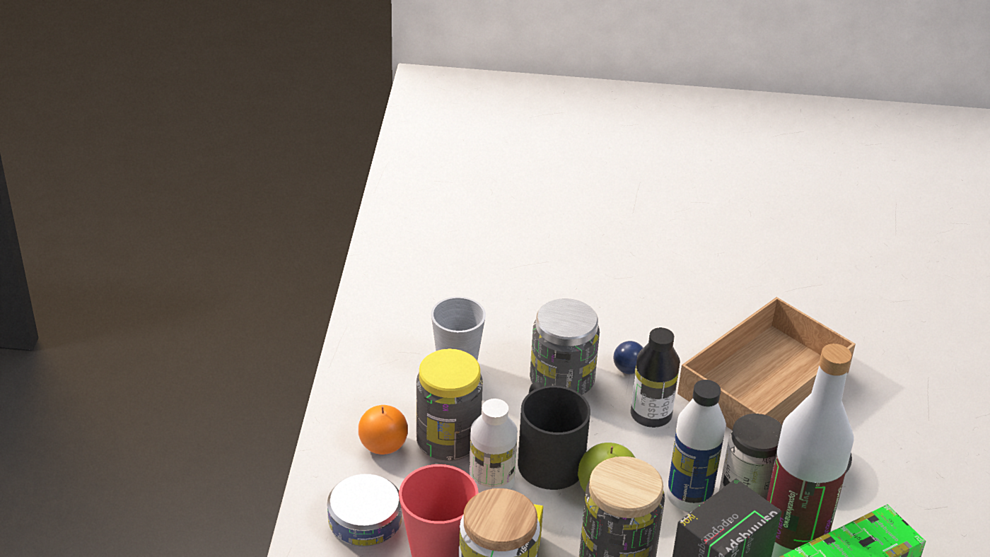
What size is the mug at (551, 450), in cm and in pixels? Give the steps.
Physical span: about 12.1 cm
Edge pixels: (547, 488), (558, 386)
Span in the image = sqrt((558 - 547)^2 + (488 - 386)^2) = 103 px
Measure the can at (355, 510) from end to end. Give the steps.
Physical span: about 8.3 cm
Edge pixels: (327, 510), (401, 510)
Span in the image = 401 - 327 = 74 px
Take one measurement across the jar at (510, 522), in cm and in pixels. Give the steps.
Physical span: about 8.1 cm
Edge pixels: (460, 522), (538, 522)
Span in the image = 538 - 460 = 78 px
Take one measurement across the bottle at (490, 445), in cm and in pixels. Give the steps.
Physical span: about 5.3 cm
Edge pixels: (470, 445), (516, 446)
Span in the image = sqrt((516 - 470)^2 + (446 - 445)^2) = 46 px
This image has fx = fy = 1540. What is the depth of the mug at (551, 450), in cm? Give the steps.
Distance from the camera = focal length * physical span / span in the image = 1540 * 12.1 / 103 = 180.9 cm
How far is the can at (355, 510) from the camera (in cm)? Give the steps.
Distance from the camera = focal length * physical span / span in the image = 1540 * 8.3 / 74 = 172.7 cm
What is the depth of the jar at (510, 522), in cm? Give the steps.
Distance from the camera = focal length * physical span / span in the image = 1540 * 8.1 / 78 = 159.9 cm
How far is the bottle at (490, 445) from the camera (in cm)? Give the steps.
Distance from the camera = focal length * physical span / span in the image = 1540 * 5.3 / 46 = 177.4 cm
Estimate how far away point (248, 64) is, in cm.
382.2
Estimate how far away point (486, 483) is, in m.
1.798
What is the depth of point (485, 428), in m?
1.757
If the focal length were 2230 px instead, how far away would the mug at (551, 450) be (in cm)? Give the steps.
Distance from the camera = focal length * physical span / span in the image = 2230 * 12.1 / 103 = 262.0 cm
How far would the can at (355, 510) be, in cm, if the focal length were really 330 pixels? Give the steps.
Distance from the camera = focal length * physical span / span in the image = 330 * 8.3 / 74 = 37.0 cm
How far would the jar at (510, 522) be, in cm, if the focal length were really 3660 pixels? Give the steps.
Distance from the camera = focal length * physical span / span in the image = 3660 * 8.1 / 78 = 380.1 cm
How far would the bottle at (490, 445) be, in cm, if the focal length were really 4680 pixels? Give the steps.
Distance from the camera = focal length * physical span / span in the image = 4680 * 5.3 / 46 = 539.2 cm
